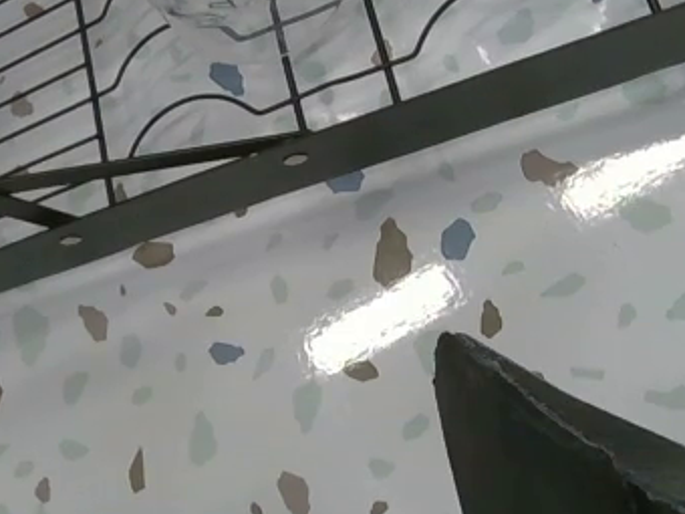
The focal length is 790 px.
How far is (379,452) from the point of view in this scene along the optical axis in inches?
11.88

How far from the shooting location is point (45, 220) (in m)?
0.281

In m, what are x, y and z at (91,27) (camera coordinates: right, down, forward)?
(-0.121, -0.111, 0.364)

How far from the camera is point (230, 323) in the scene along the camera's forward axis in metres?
0.327

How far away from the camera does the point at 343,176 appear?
0.317 metres

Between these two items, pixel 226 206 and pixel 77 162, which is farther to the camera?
pixel 77 162

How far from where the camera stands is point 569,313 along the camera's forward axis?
286 mm

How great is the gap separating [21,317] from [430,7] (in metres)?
0.232

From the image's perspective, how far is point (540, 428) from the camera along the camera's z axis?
0.103 meters

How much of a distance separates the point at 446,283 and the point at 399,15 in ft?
0.356

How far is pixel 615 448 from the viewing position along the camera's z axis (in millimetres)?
95

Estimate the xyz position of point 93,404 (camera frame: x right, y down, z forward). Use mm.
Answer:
(-111, 66, 344)

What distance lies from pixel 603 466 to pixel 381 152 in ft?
0.647

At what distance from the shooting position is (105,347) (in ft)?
1.132

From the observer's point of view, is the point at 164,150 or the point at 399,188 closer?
the point at 399,188

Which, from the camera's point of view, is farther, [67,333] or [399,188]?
[67,333]

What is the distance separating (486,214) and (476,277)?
2.3 centimetres

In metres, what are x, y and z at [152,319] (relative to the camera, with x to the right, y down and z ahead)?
(-0.084, 0.027, 0.339)

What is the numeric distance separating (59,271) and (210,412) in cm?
8.9

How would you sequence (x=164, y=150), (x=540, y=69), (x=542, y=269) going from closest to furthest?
(x=540, y=69) → (x=542, y=269) → (x=164, y=150)

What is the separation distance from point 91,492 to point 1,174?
160 mm

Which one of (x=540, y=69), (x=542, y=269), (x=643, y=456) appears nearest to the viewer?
(x=643, y=456)

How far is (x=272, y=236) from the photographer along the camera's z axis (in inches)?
12.79
